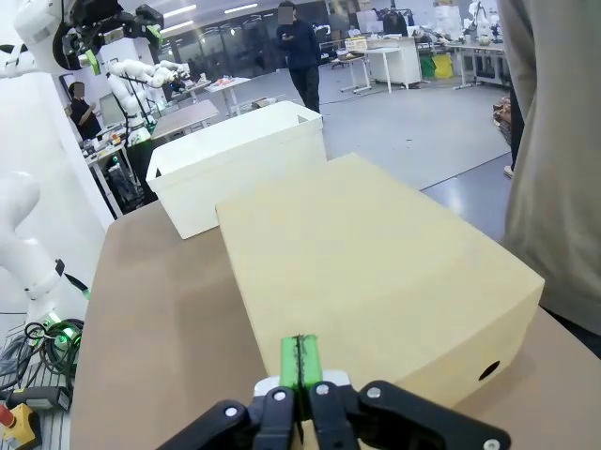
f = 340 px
The photo places the shoebox located at x=366, y=262 at a depth of 11.7 in.
The spot at pixel x=447, y=271 appears at a camera distance of 10.3 in.
The camera is separated from the spot at pixel x=47, y=351 by 23.1 in.
Between the spot at pixel x=458, y=157 and the spot at pixel x=332, y=17, the one that comes first in depth is the spot at pixel x=458, y=157.
The distance from the camera to the spot at pixel x=43, y=127 is 51.7 in.
The z-distance from the camera to the spot at pixel x=496, y=419 is 9.8 in.
